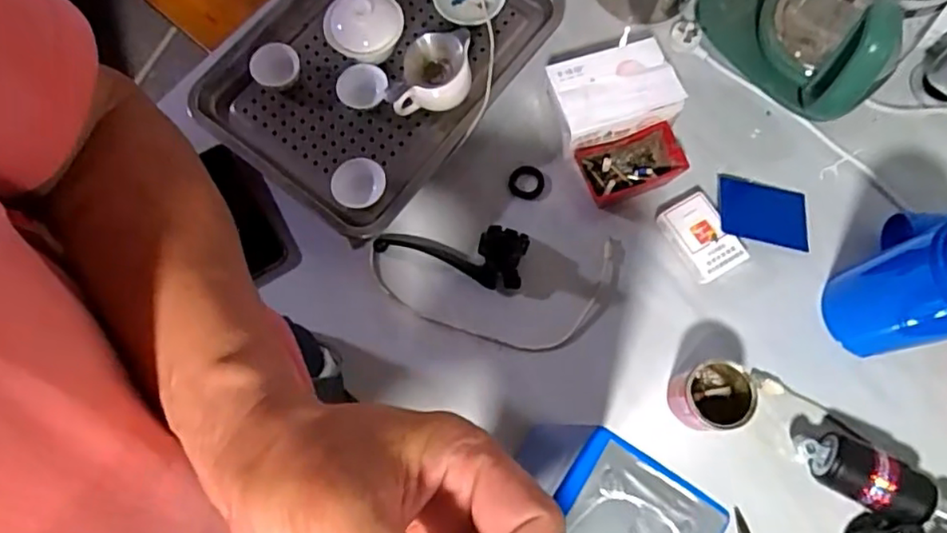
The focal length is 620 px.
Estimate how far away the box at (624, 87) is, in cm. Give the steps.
Endpoints: (556, 108), (675, 70)
Actual size ≈ 14.0 cm
Apparent size = sqrt((675 - 556)^2 + (108 - 70)^2) = 125 px
Depth = focal length * actual size / apparent size = 620 * 14.0 / 125 = 69.4 cm
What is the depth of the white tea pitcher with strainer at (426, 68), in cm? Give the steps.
Endpoints: (431, 32), (431, 112)
Actual size ≈ 9.0 cm
Apparent size = 112 - 32 = 80 px
Depth = focal length * actual size / apparent size = 620 * 9.0 / 80 = 69.8 cm
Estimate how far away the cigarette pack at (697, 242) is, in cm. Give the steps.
Endpoints: (676, 201), (728, 272)
Actual size ≈ 9.4 cm
Apparent size = sqrt((728 - 676)^2 + (272 - 201)^2) = 88 px
Depth = focal length * actual size / apparent size = 620 * 9.4 / 88 = 66.2 cm
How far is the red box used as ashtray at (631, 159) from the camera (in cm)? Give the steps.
Endpoints: (584, 181), (679, 143)
Actual size ≈ 11.6 cm
Apparent size = sqrt((679 - 584)^2 + (181 - 143)^2) = 102 px
Depth = focal length * actual size / apparent size = 620 * 11.6 / 102 = 70.5 cm
